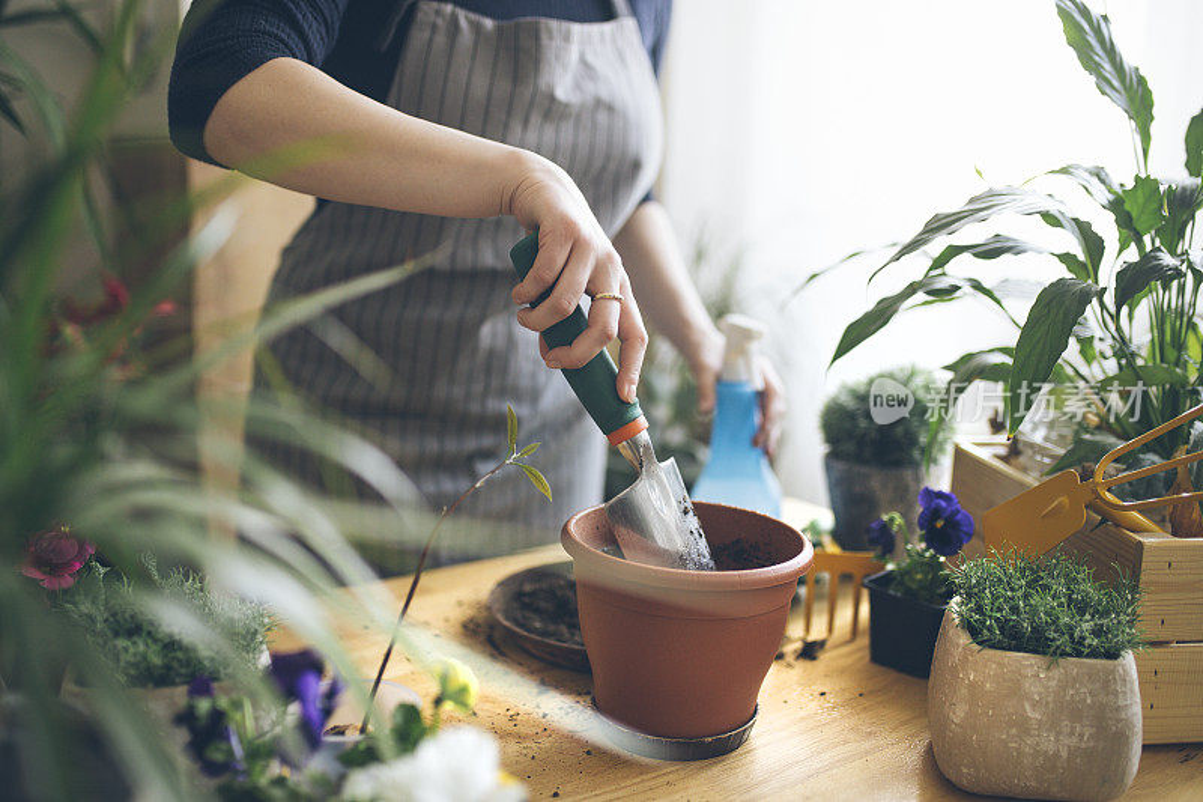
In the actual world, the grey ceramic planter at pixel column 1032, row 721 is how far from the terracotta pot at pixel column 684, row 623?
219 millimetres.
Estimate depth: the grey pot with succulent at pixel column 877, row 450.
1183 millimetres.
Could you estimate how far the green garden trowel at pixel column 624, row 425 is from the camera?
861 millimetres.
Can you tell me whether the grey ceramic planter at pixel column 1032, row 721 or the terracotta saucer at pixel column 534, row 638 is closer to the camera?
The grey ceramic planter.
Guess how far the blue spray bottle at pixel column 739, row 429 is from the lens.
1149 millimetres.
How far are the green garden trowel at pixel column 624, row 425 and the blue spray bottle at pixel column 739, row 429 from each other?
308 millimetres.
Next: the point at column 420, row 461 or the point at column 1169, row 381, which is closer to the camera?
The point at column 1169, row 381.
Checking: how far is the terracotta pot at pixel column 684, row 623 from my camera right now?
796 millimetres.
